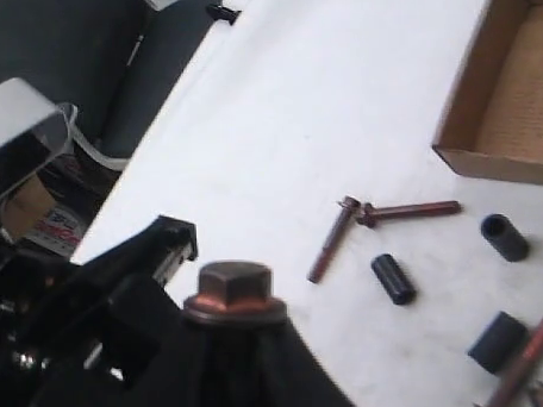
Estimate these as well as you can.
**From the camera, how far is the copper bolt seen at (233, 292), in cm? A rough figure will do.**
About 11 cm from the camera.

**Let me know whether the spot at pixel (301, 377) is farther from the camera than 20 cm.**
No.

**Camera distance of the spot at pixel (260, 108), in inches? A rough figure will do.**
The camera is 24 in from the spot at pixel (260, 108).

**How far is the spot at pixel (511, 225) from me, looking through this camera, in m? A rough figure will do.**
The camera is 0.36 m from the spot at pixel (511, 225).

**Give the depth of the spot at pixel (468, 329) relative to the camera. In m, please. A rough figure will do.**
Estimated at 0.37 m.

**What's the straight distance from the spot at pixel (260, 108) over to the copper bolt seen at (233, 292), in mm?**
Close to 517 mm.

